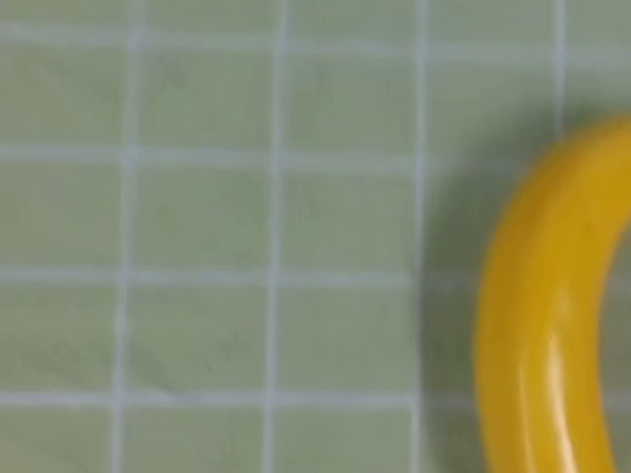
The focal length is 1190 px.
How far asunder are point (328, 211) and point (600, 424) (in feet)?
0.365

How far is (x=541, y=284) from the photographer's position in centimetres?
35.6

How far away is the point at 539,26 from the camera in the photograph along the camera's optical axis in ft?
1.358

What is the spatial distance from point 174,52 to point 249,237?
2.65 inches

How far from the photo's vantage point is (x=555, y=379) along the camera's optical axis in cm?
35.2

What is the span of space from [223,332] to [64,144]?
0.081 metres

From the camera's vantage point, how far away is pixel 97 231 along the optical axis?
0.390 metres

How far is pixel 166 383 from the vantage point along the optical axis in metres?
0.387

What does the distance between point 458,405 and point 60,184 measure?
14.9 cm

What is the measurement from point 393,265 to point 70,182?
110mm

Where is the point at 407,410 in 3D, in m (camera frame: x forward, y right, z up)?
(0.393, 0.030, -0.057)

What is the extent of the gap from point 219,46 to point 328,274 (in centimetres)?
8.5

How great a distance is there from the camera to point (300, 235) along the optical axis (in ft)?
1.300

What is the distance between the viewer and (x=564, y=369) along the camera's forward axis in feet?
1.158

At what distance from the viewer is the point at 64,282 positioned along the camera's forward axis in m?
0.387

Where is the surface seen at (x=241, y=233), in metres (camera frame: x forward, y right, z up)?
(0.395, -0.024, 0.001)

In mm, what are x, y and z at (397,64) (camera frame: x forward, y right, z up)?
(407, 28, 59)

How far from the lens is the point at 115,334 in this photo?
1.269 ft
